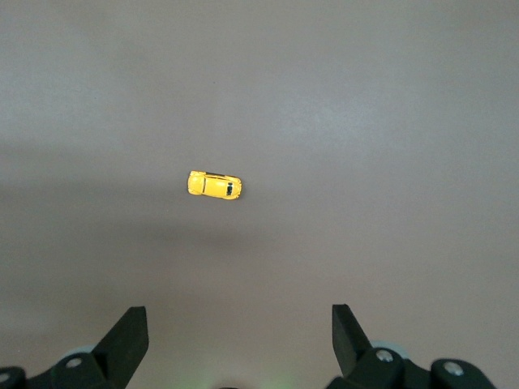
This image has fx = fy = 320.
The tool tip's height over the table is 49 cm.
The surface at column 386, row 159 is 0 cm above the table.
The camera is 64 cm above the table.
